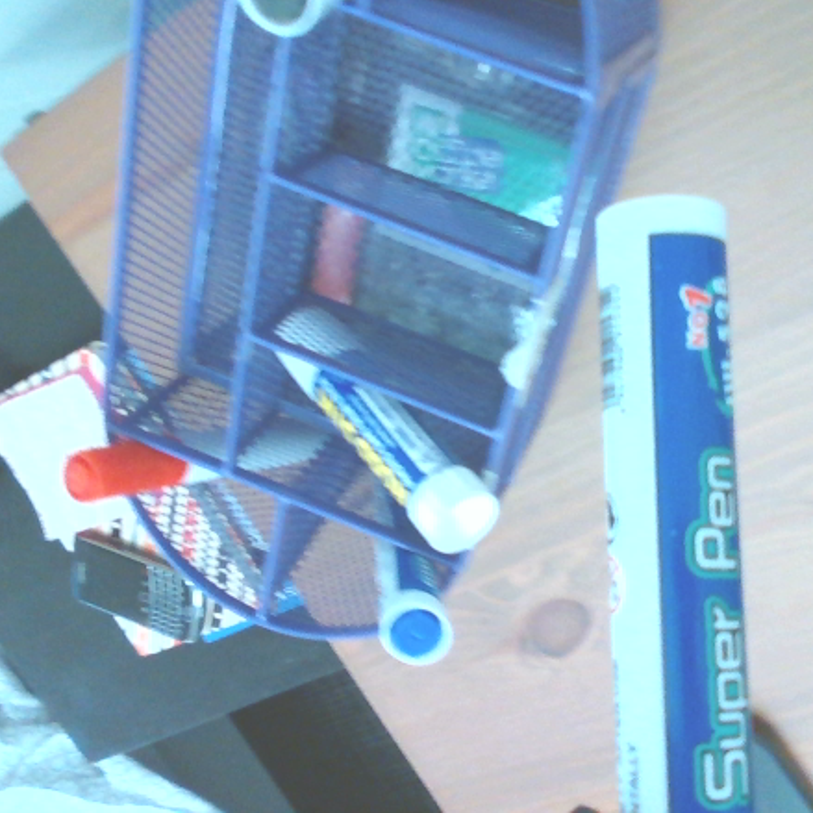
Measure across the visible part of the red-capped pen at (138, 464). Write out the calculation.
True size ~ 1.4 cm
Opposite edges: (134, 442), (143, 491)
Size in pixels = sqrt((143 - 134)**2 + (491 - 442)**2) = 50 px
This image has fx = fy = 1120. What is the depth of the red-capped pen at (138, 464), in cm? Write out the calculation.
Depth = focal length * true size / size in pixels = 1120 * 1.4 / 50 = 31.4 cm
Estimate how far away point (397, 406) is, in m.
0.301
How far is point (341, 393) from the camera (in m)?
0.298
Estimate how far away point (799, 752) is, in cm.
40.6
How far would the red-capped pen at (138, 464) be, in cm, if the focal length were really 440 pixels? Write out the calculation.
Depth = focal length * true size / size in pixels = 440 * 1.4 / 50 = 12.3 cm
